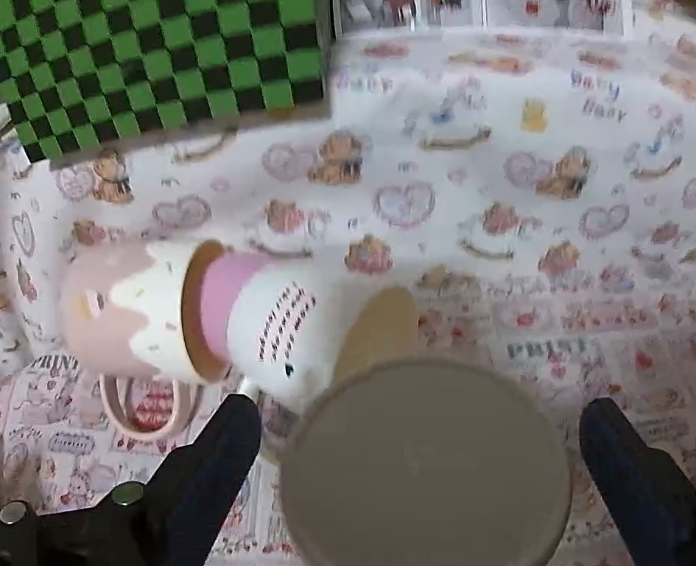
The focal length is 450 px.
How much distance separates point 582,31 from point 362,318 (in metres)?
0.263

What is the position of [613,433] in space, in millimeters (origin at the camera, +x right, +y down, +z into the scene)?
(58, 34, 85)

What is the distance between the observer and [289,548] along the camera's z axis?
0.186 meters

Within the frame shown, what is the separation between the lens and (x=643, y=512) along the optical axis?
0.065 meters

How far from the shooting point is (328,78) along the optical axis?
0.211m

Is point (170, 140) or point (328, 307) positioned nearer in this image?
point (328, 307)

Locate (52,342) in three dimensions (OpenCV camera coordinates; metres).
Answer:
(-0.237, 0.046, 0.302)

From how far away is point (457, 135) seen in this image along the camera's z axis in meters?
0.223

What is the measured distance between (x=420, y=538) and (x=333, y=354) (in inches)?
3.88

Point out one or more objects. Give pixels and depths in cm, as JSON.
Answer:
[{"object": "white cup", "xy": [426, 485], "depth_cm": 9.8}, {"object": "pink mug", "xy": [123, 317], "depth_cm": 21.4}]

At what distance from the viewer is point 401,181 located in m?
0.247

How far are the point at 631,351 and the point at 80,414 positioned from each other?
356 mm

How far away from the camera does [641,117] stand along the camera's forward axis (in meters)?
0.204

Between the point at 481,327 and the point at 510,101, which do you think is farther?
the point at 481,327

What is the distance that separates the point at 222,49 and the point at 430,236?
164mm

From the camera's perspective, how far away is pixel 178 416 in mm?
227

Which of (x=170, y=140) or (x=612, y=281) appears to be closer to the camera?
(x=170, y=140)

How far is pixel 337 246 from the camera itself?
10.98 inches
